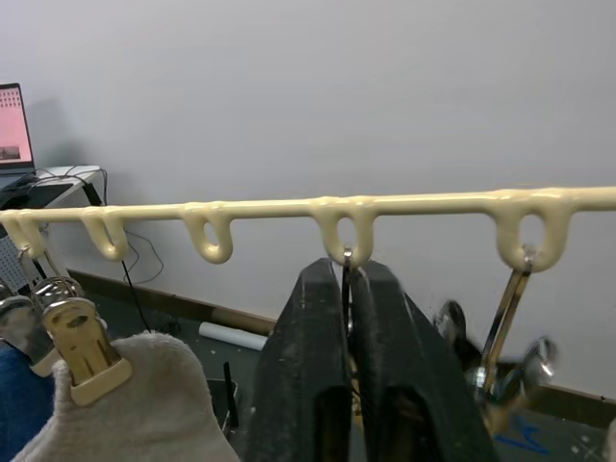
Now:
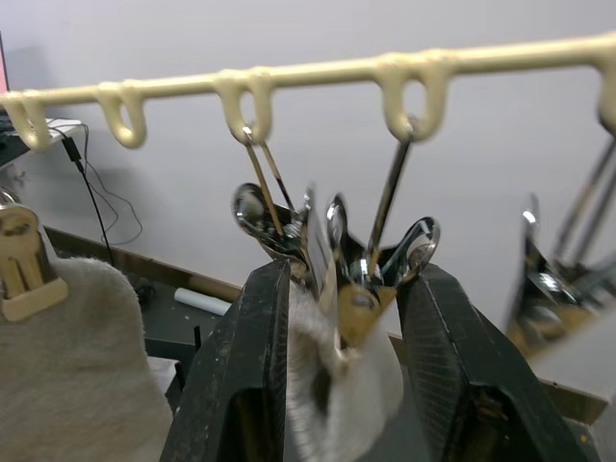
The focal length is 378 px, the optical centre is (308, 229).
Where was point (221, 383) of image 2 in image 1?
on the gripper
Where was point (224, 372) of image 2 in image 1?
on the gripper
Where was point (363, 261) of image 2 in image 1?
moved
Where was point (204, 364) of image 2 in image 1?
on the gripper
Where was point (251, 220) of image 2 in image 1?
moved
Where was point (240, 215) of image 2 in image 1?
moved
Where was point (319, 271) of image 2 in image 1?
moved
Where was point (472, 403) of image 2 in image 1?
on the gripper
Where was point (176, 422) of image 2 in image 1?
on the gripper
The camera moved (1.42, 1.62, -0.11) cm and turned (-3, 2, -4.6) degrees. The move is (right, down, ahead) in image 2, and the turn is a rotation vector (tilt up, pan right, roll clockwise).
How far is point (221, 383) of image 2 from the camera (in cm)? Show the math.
Same point in image 1: it moves with the camera, so can't triangulate
Depth ~ 6.1 cm
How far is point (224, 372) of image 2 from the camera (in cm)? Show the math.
Same point in image 1: it moves with the camera, so can't triangulate
Depth ~ 6.2 cm
